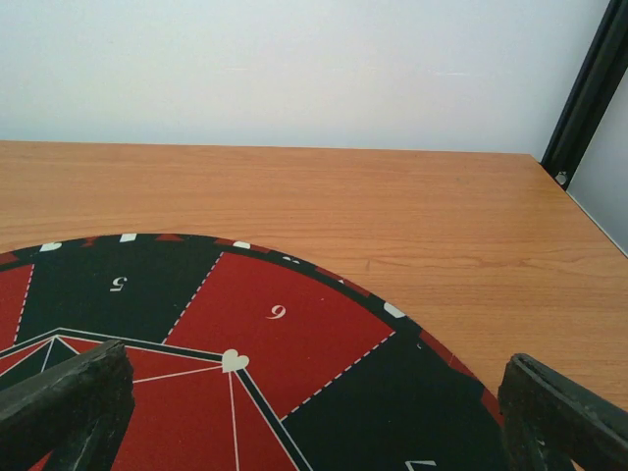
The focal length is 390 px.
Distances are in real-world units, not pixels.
Operator: The spot at pixel [19, 134] and the spot at pixel [456, 235]: distance?
Robot: They're about 0.526 m apart.
Operator: How far off is the spot at pixel [392, 18] from the spot at pixel [617, 183]?
Robot: Straight line: 0.290 m.
Operator: how far away is the spot at pixel [307, 322] from the camera in this shot
Robot: 0.244 m or so.
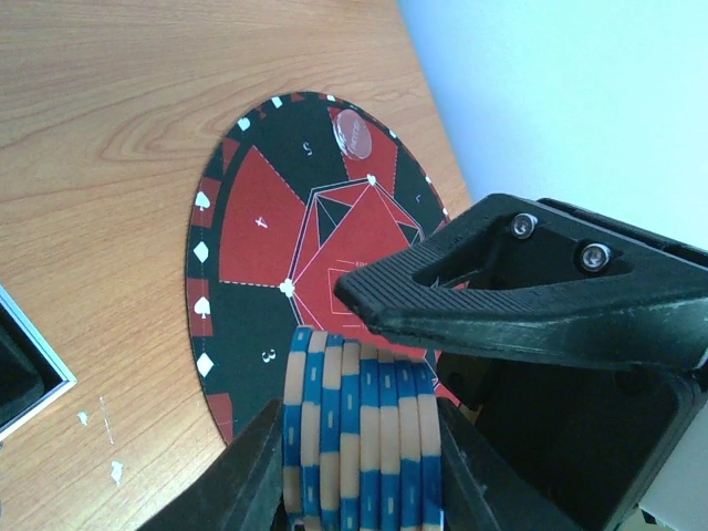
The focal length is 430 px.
Operator: The spot at pixel [82, 302] and the spot at pixel [211, 53]: distance?
Robot: They're about 0.244 m apart.
Operator: How far off is the spot at pixel [349, 187] from the spot at pixel [153, 153]?
Robot: Straight line: 0.226 m.
Operator: how far away is the spot at pixel [153, 153] from the camera in this shot
Robot: 0.316 m or so.
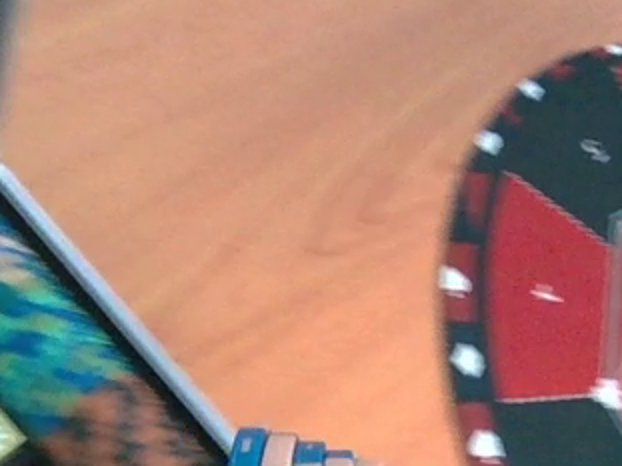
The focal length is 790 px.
Operator: The spot at pixel [329, 103] and the spot at pixel [595, 455]: distance?
Robot: They're about 0.225 m apart.
Operator: How far off is the spot at pixel [21, 431] from the spot at pixel [381, 79]?
Robot: Straight line: 0.265 m.
Operator: how far away is the spot at pixel [21, 431] from the camera in this shot
Robot: 0.264 m or so.
